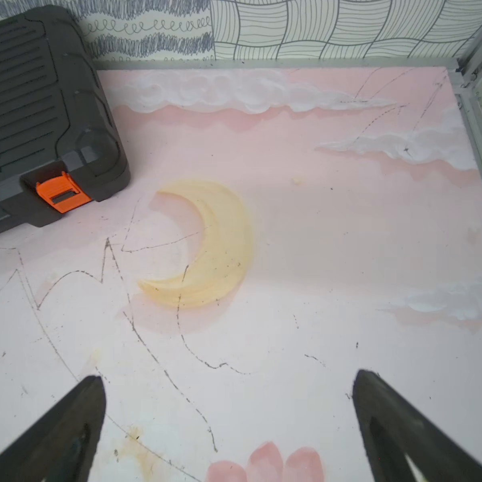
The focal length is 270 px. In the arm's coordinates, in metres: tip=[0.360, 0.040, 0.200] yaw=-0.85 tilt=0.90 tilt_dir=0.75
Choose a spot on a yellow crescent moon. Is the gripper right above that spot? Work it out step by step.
Yellow crescent moon: pixel (212, 242)
Spot straight below the gripper: (234, 378)
Gap right in the picture ≈ -0.024 m
Gap up in the picture ≈ 0.133 m
Picture right, in the arm's axes = (cos(yaw), sin(yaw)) = (cos(-0.85), sin(-0.85)) = (0.660, -0.751)
Picture up, in the arm's axes = (-sin(yaw), cos(yaw)) = (0.751, 0.660)
Move = gap right * picture right + gap up * picture up = -0.024 * (0.660, -0.751) + 0.133 * (0.751, 0.660) = (0.084, 0.106) m
Goal = tip + move = (0.360, 0.040) + (0.084, 0.106) = (0.444, 0.146) m
Distance to move = sqrt(0.084^2 + 0.106^2) = 0.135 m
Lined up (within 0.02 m)? 0.135 >= 0.02, so no
